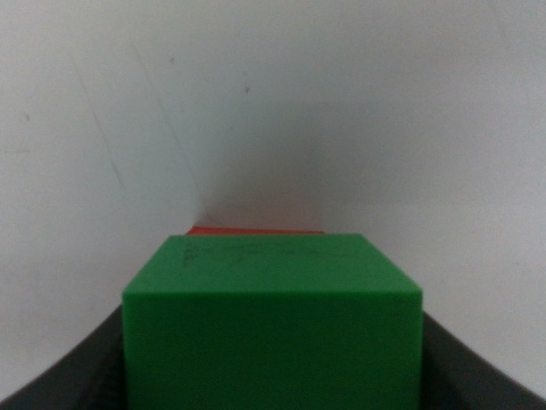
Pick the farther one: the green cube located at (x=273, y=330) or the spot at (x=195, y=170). the spot at (x=195, y=170)
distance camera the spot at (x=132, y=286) around 100 mm
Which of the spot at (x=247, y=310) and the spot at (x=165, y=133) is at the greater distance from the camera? the spot at (x=165, y=133)
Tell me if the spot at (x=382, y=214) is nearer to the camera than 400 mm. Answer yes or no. yes
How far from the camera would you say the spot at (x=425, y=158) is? around 198 mm
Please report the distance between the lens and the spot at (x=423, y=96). around 196 mm
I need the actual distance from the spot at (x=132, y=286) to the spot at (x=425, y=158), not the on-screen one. around 134 mm
